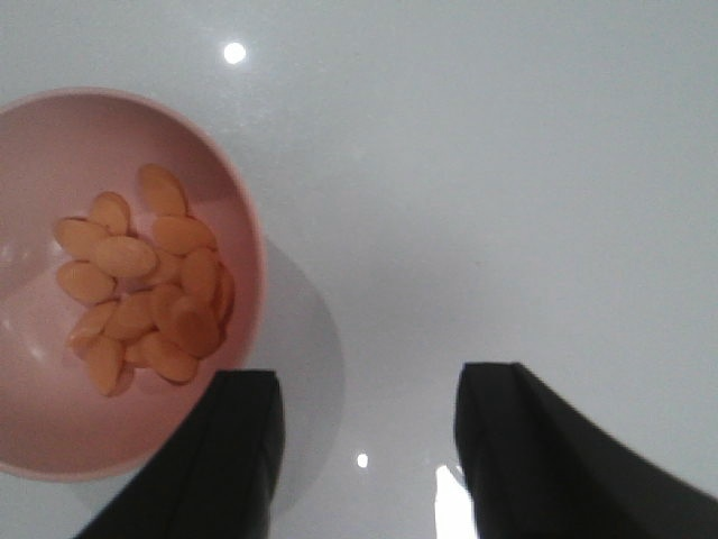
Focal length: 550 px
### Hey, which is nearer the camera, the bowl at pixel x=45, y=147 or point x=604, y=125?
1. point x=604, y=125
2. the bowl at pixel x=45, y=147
2

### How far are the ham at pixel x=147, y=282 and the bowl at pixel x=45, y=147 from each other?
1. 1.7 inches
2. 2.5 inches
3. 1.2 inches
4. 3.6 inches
2

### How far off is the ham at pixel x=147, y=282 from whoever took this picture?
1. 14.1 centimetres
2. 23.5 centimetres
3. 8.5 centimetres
2

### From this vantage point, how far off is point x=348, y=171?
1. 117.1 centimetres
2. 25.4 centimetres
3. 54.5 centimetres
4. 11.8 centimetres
2

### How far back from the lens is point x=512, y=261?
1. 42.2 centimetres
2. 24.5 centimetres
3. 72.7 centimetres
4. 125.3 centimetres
2

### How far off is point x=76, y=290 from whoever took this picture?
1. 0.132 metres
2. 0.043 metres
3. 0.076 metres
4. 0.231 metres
4

